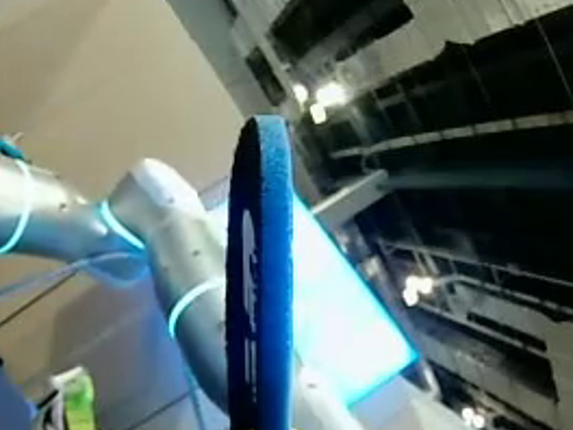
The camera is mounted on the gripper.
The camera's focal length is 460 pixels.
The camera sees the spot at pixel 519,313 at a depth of 588.0 centimeters.
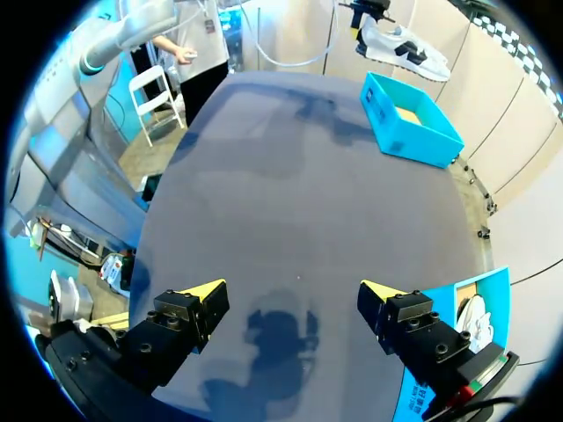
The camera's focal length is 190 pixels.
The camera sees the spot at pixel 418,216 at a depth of 41.4 centimeters.
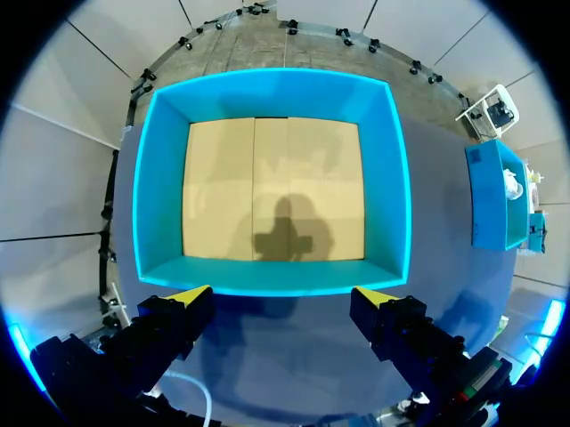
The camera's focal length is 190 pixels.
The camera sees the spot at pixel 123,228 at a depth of 33.9 centimeters.
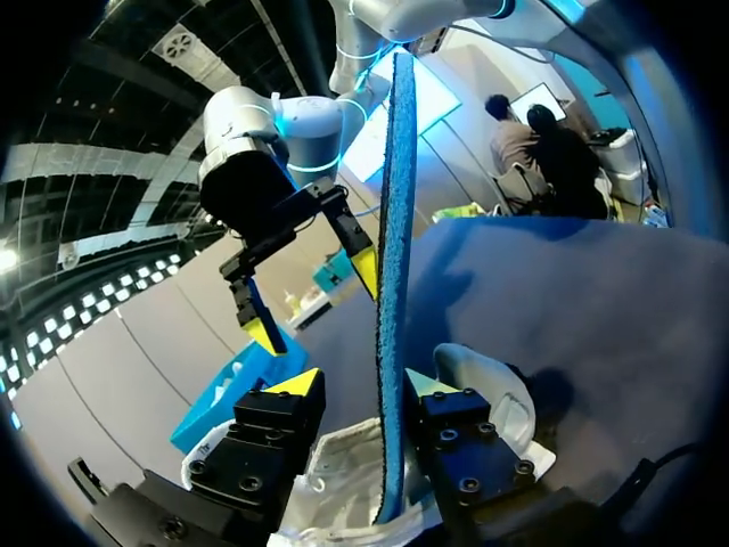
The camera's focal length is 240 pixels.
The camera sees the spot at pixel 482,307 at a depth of 31.5 centimeters.
